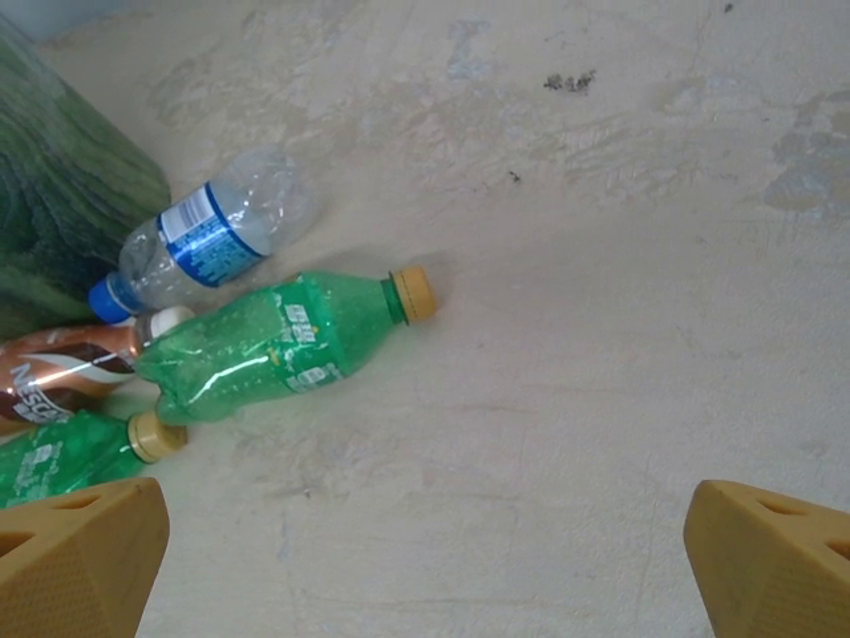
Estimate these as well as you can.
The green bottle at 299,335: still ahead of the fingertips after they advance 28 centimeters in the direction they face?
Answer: No.
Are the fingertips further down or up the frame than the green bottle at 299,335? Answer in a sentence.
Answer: In the frame, the fingertips appear further down.
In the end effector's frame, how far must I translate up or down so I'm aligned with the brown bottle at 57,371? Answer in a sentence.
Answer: The up/down move of the end effector in its own frame that lines it up with the brown bottle at 57,371 is 10 centimeters down.
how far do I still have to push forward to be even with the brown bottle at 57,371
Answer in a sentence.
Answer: The remaining forward travel before the fingers are even with the brown bottle at 57,371 is 19 centimeters.
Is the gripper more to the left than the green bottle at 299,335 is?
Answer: No.
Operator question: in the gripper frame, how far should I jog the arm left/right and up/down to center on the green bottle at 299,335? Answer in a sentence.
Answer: Aligning the claw with the green bottle at 299,335 in the gripper's frame takes 6 centimeters to the left and 6 centimeters down.
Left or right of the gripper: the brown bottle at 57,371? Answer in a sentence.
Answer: In the photo, the brown bottle at 57,371 is found to the left of the gripper.
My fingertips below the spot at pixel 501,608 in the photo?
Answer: No.
